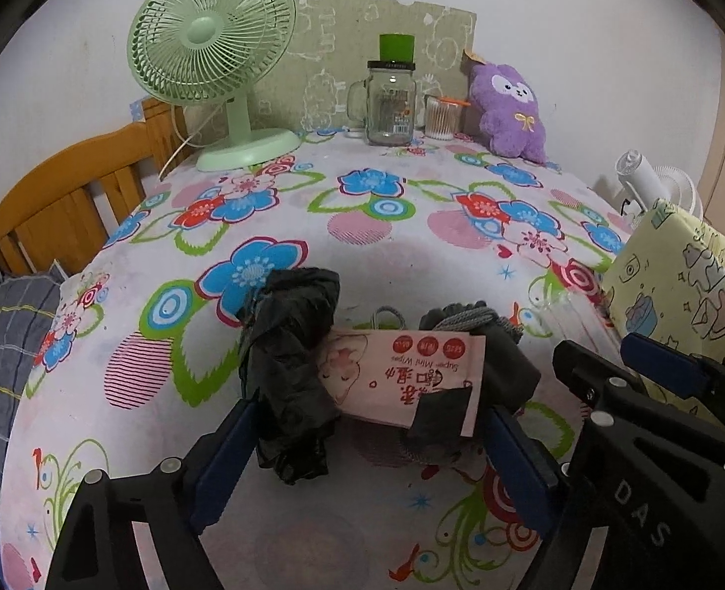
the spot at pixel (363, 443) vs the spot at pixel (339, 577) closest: spot at pixel (339, 577)
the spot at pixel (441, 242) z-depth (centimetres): 23.3
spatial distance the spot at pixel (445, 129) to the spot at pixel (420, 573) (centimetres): 58.0
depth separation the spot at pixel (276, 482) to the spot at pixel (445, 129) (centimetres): 36.7
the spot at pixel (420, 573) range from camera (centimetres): 7.9
